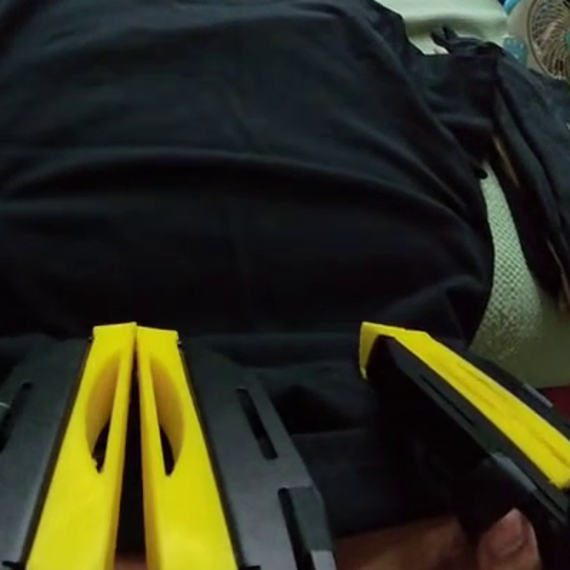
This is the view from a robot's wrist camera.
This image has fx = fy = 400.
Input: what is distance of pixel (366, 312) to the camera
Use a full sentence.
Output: The camera's distance to pixel (366, 312) comes out to 29.8 centimeters.
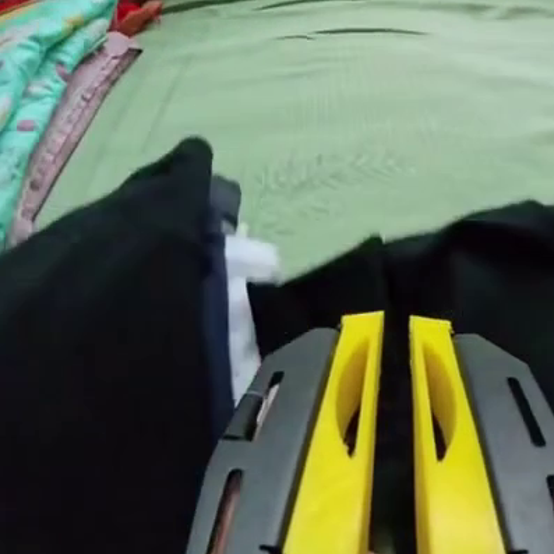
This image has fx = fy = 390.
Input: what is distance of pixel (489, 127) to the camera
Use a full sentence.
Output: The camera's distance to pixel (489, 127) comes out to 39.0 centimeters.
